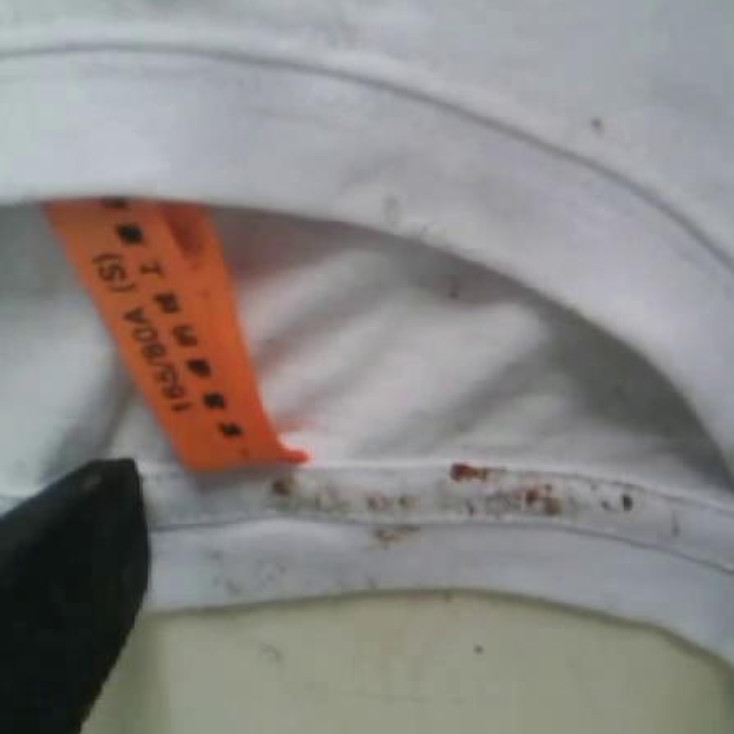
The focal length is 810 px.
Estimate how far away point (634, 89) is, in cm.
10.4
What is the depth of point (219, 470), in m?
0.118
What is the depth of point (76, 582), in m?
0.100
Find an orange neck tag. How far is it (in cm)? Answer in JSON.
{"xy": [173, 332], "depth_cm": 10.4}
